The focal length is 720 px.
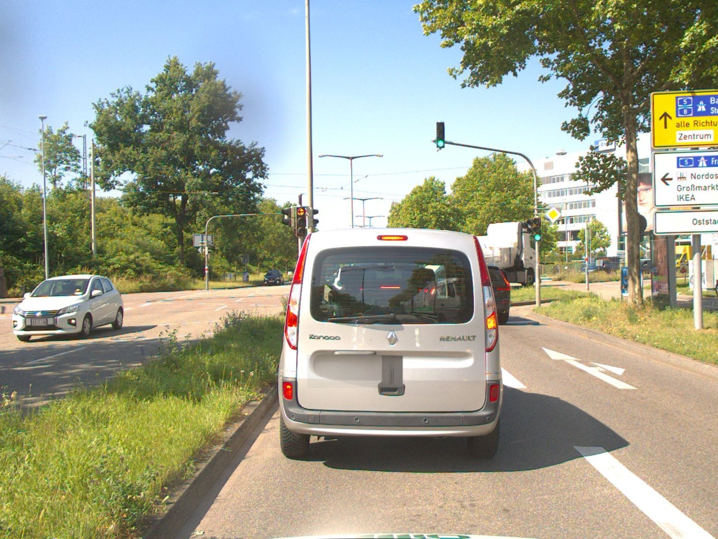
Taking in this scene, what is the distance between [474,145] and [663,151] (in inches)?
381

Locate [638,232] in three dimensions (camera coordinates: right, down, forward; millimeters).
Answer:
(7354, -933, 18933)

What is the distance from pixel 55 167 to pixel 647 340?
5109 centimetres

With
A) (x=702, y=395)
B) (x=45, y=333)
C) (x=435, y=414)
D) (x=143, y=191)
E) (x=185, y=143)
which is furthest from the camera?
(x=143, y=191)

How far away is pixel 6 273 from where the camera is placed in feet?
139

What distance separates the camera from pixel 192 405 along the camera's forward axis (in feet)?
21.4

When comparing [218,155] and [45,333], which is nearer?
[45,333]

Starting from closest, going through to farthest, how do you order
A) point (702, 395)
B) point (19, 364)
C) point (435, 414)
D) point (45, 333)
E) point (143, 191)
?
point (435, 414), point (702, 395), point (19, 364), point (45, 333), point (143, 191)

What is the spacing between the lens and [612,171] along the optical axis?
19.3m

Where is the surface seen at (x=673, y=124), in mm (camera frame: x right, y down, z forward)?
(6723, -2947, 15347)

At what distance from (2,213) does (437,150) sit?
33.0 metres

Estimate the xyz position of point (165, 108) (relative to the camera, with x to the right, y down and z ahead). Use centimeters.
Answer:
(-1877, -1481, 7060)

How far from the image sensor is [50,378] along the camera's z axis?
10.8m

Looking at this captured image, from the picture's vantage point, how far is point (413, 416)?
5.23 m

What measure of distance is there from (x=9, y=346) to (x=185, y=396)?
11325 millimetres

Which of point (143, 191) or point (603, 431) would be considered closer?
point (603, 431)

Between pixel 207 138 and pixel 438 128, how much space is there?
2049 inches

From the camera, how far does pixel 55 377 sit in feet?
35.7

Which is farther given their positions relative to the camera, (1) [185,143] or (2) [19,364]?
(1) [185,143]

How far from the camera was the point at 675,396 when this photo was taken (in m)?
8.72

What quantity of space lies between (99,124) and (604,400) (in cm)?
6850

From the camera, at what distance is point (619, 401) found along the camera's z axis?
837 cm

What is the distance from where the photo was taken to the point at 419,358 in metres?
5.31
